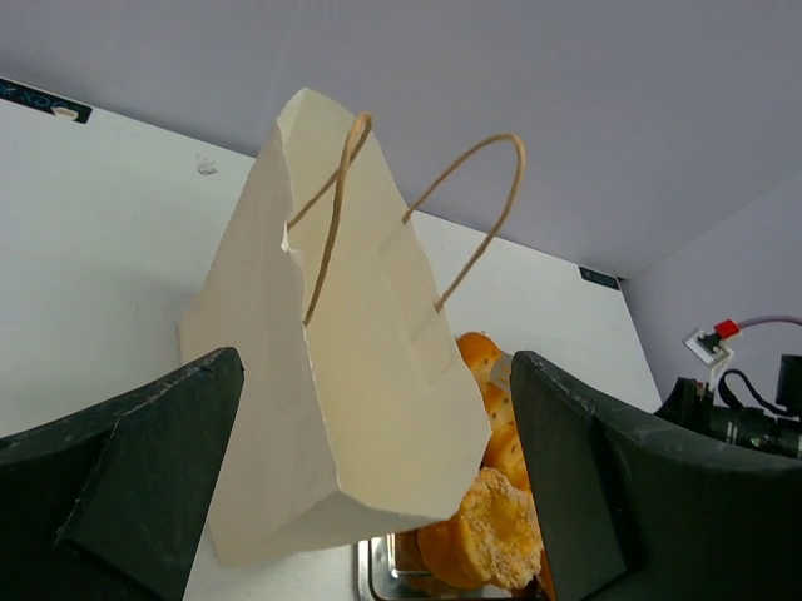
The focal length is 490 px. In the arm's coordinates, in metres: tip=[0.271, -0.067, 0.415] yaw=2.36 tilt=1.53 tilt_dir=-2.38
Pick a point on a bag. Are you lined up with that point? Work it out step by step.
Bag: pixel (327, 462)
Spot straight below the gripper: (175, 558)
Error right in the picture ≈ 0.028 m
Error up in the picture ≈ 0.005 m
Picture right, in the arm's axes = (cos(yaw), sin(yaw)) = (cos(2.36), sin(2.36)) = (-0.710, 0.704)
Picture up, in the arm's axes = (-sin(yaw), cos(yaw)) = (-0.704, -0.710)
Move = error right × picture right + error up × picture up = 0.028 × (-0.710, 0.704) + 0.005 × (-0.704, -0.710) = (-0.023, 0.016) m
New position = tip + move = (0.271, -0.067) + (-0.023, 0.016) = (0.248, -0.051) m
Length of the move = √((-0.023)² + 0.016²) = 0.028 m
Lined up (within 0.02 m)? 0.028 ≥ 0.02, so no
